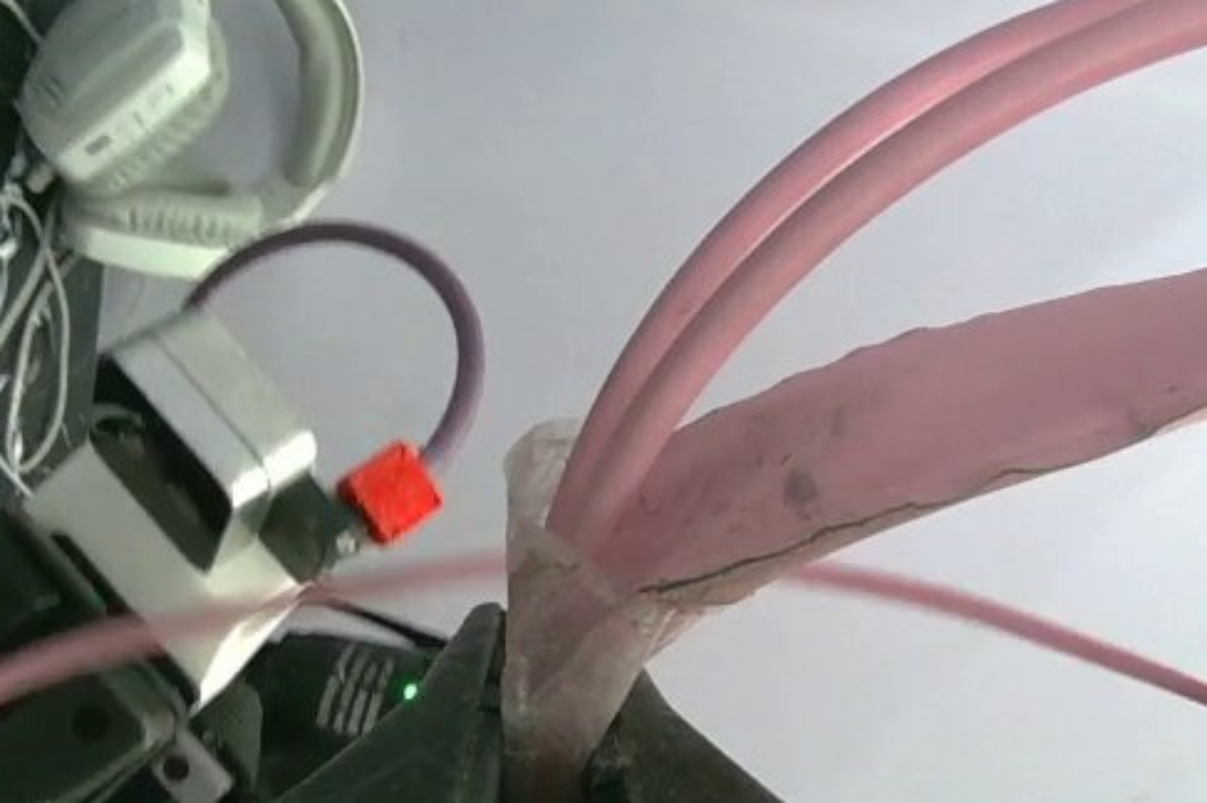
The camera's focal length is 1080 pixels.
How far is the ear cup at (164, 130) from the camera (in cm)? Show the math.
Real size ≈ 9.4 cm
Opposite edges: (110, 195), (227, 57)
Size in the image = √((227 - 110)² + (195 - 57)²) = 181 px
Distance from the camera = focal length · real size / size in the image = 1080 · 9.4 / 181 = 56.1 cm
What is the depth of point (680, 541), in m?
0.104
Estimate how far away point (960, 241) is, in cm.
69.1
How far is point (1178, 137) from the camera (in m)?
0.670
